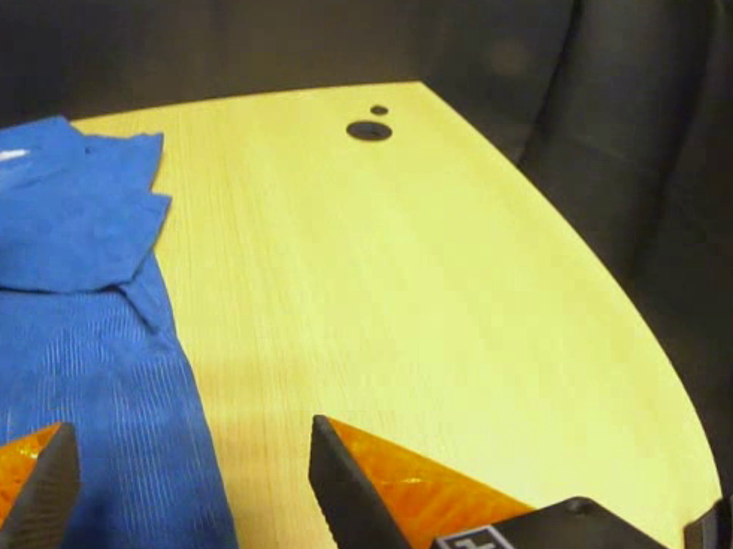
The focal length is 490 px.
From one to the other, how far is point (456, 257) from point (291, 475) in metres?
0.239

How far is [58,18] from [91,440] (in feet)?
1.781

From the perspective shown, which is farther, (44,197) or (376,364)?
(44,197)

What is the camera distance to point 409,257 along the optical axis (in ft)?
1.305

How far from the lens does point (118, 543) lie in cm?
18.4

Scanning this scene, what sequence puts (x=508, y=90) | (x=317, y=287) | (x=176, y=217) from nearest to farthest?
(x=317, y=287), (x=176, y=217), (x=508, y=90)

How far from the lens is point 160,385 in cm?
26.0

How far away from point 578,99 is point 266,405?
0.748 m

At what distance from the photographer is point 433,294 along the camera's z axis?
0.367 meters

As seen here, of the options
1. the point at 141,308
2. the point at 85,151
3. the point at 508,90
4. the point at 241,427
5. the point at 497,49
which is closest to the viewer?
the point at 241,427

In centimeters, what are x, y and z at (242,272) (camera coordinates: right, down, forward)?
(-9.5, -0.2, 36.0)

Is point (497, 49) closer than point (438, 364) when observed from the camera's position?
No

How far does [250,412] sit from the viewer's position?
0.271 metres

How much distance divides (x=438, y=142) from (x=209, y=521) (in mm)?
503

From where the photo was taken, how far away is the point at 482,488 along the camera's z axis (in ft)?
0.369

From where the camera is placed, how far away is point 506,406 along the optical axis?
300 millimetres

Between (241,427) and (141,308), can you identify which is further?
(141,308)

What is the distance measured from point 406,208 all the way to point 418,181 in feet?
0.187

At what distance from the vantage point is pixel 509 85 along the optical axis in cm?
75.2

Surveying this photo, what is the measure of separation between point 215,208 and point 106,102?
304 millimetres

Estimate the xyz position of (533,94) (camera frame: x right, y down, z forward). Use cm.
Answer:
(33.2, -34.4, 78.4)

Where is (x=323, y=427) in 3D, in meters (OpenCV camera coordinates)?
(-0.011, 0.055, 0.146)

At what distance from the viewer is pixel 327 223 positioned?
0.420 meters
